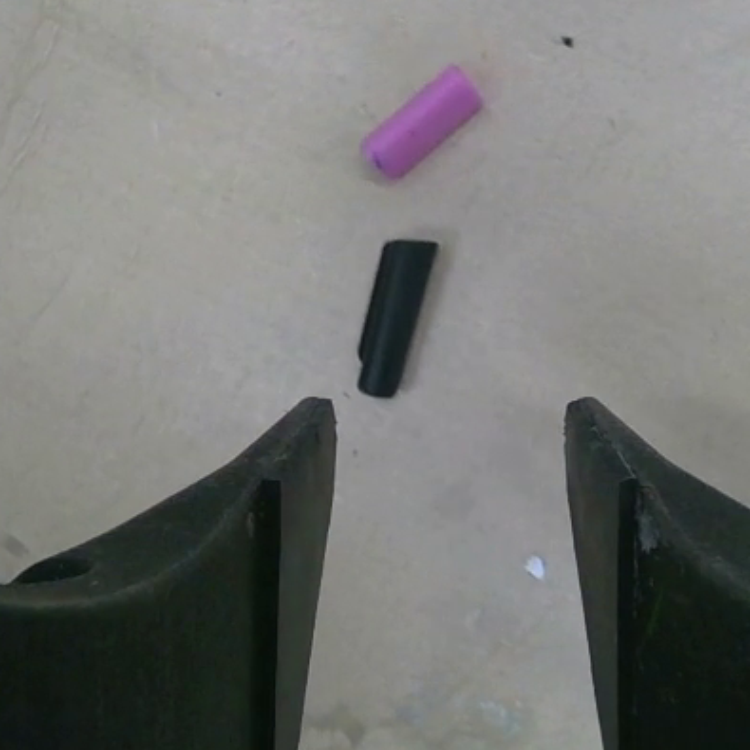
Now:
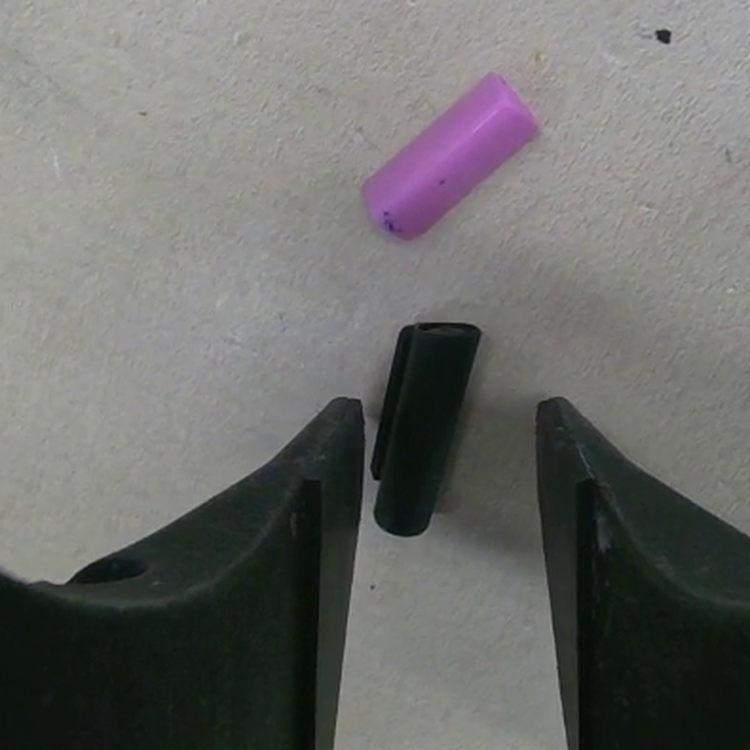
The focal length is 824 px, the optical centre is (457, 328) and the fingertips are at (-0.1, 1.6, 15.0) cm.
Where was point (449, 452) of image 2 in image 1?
[418, 339]
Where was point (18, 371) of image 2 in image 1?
[110, 281]
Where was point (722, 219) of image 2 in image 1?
[609, 168]
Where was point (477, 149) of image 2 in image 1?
[440, 111]
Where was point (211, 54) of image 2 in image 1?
[267, 53]
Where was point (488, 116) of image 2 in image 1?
[448, 88]
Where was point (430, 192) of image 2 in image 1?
[406, 141]
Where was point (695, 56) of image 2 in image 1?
[589, 55]
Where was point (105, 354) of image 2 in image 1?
[174, 267]
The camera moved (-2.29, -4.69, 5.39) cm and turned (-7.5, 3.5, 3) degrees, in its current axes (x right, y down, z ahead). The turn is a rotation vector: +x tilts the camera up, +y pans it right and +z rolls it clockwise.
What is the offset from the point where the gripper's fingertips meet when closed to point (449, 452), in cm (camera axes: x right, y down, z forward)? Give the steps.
In image 1: (418, 339)
Lens distortion: small
With the camera's turn undone = (418, 339) rotated by (7.5, -3.5, -3) degrees = (365, 234)
Disparity in y = 234 - 452 = -218 px
Pixels from centre = 234 - 328 = -94 px
Depth = (focal length * move down - pixels from centre * move ahead) / disparity = (824 * (-4.69) - (-94) * 5.39) / (-218) = (-3864.56 - (-506.66)) / (-218) = -3357.9 / (-218) = 15.4 cm
Right of the camera = (x - centre x) * depth / focal length = (449 - 457) * 15.4 / 824 = -0.1 cm
Down from the camera = (y - centre y) * depth / focal length = (452 - 328) * 15.4 / 824 = 2.3 cm
From the fingertips = (right, down, depth) - fingertips = (-0.1, 2.3, 15.4) - (-0.1, 1.6, 15.0) = (0.0, 0.7, 0.4) cm
If I closed now, would that point be between the fingertips? yes
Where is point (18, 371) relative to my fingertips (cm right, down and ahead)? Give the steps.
In image 1: (110, 281)
Lens distortion: small
With the camera's turn undone = (110, 281) rotated by (7.5, -3.5, -3) degrees = (38, 189)
Disparity in y = 189 - 371 = -182 px
Pixels from centre = 189 - 328 = -139 px
Depth = (focal length * move down - pixels from centre * move ahead) / disparity = (824 * (-4.69) - (-139) * 5.39) / (-182) = (-3864.56 - (-749.21)) / (-182) = -3115.35 / (-182) = 17.1 cm
Right of the camera = (x - centre x) * depth / focal length = (18 - 457) * 17.1 / 824 = -9.1 cm
Down from the camera = (y - centre y) * depth / focal length = (371 - 328) * 17.1 / 824 = 0.9 cm
From the fingertips = (right, down, depth) - fingertips = (-9.1, 0.9, 17.1) - (-0.1, 1.6, 15.0) = (-9.0, -0.7, 2.1) cm
If I closed now, would that point be between the fingertips? no
